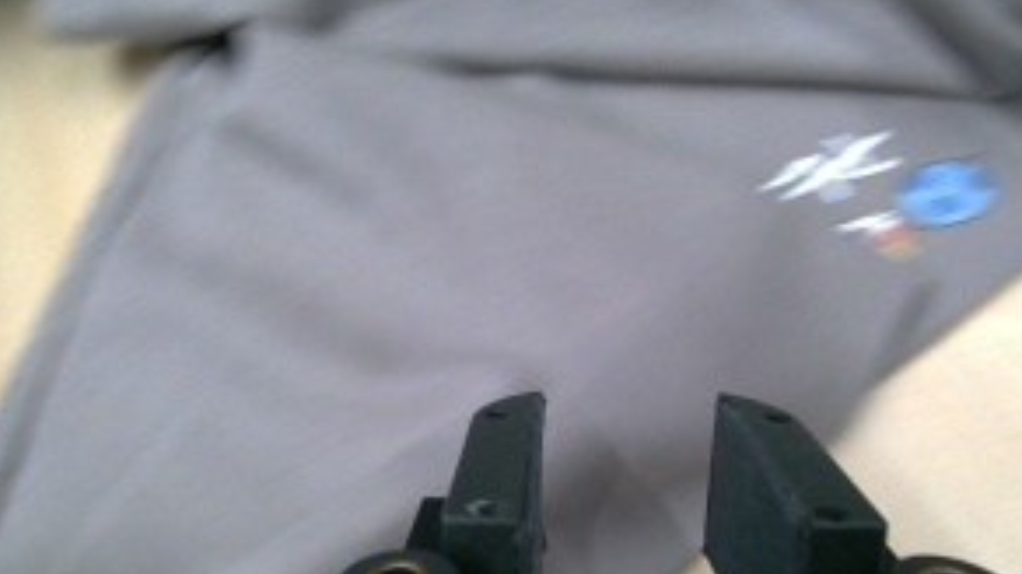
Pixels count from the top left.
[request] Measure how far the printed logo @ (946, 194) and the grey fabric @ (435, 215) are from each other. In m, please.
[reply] 0.123
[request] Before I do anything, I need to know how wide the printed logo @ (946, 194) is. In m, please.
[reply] 0.021
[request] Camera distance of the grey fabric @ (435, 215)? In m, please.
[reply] 0.196
